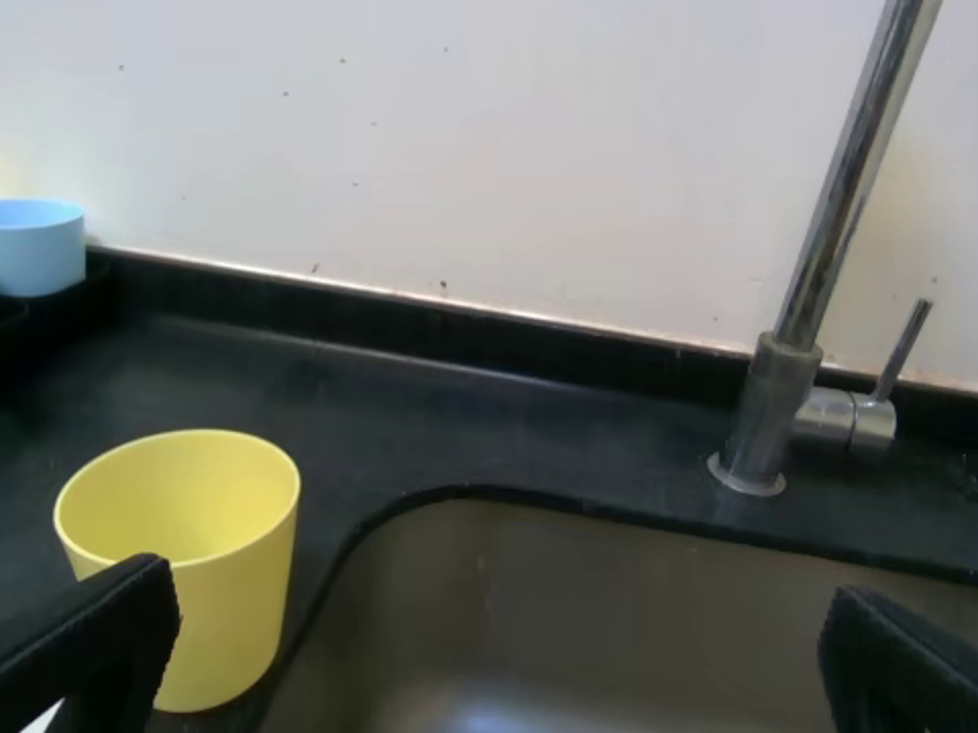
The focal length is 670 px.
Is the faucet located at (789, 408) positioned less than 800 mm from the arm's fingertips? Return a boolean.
True
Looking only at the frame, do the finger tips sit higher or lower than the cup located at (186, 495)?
Lower
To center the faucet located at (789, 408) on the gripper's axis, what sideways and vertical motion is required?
164 mm to the right, then 125 mm down
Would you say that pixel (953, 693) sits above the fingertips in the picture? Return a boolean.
False
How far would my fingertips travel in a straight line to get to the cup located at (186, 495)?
205 mm
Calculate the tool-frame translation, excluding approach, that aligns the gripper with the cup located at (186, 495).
125 mm to the left, then 90 mm down
